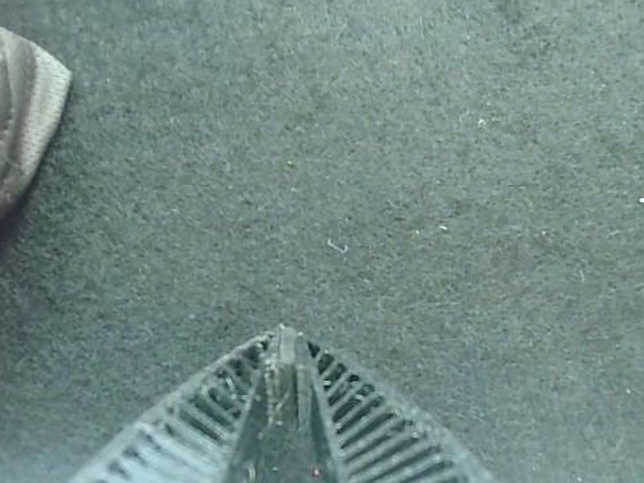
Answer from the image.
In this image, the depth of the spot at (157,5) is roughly 6.2 inches.
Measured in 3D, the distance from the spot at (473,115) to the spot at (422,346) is 2.3 inches.
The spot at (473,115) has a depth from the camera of 5.9 inches.
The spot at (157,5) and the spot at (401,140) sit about 2.8 inches from each other.
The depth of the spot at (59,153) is 6.1 inches.
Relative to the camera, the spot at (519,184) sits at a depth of 5.9 inches.
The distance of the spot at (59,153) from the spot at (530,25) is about 4.8 inches.
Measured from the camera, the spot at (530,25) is 5.9 inches away.
